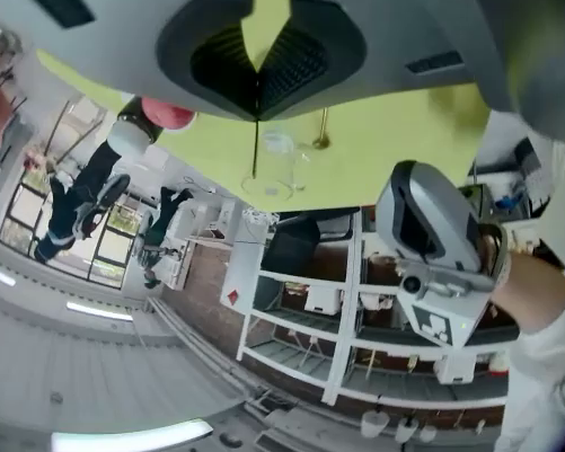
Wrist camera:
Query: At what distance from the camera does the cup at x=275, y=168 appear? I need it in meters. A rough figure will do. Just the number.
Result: 0.2
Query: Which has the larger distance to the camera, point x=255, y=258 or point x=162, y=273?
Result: point x=162, y=273
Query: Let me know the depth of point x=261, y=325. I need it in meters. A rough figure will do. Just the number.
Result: 2.2
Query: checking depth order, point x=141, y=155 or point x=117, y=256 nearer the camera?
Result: point x=141, y=155
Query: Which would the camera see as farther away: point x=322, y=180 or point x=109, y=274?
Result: point x=109, y=274
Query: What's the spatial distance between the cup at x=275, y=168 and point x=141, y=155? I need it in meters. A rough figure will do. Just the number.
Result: 0.2
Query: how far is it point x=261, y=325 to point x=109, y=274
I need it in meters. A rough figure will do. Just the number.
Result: 4.0
